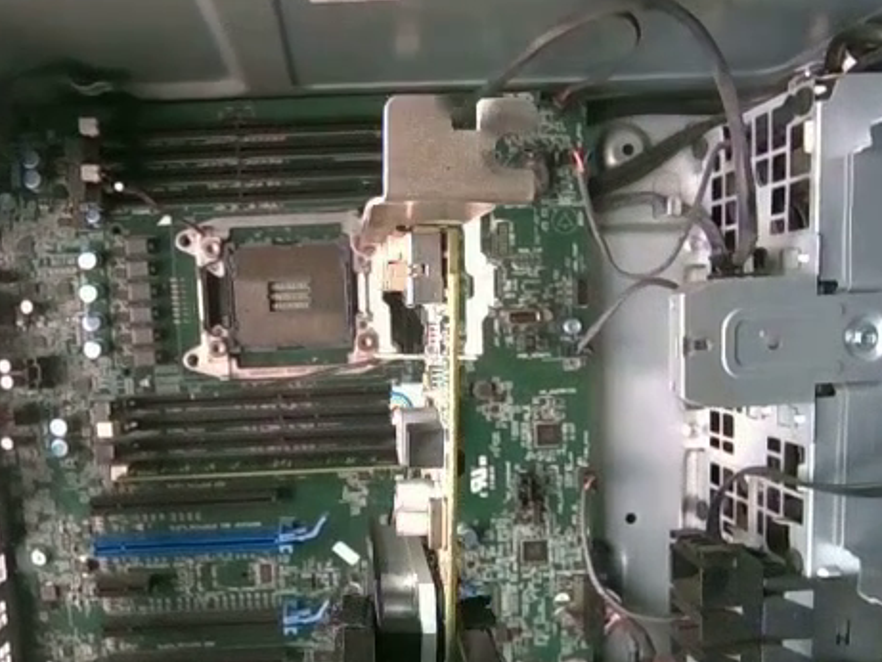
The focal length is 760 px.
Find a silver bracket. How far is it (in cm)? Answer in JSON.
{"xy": [758, 339], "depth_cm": 28.4}
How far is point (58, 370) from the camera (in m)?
0.36
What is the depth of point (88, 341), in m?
0.35
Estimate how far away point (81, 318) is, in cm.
35.5
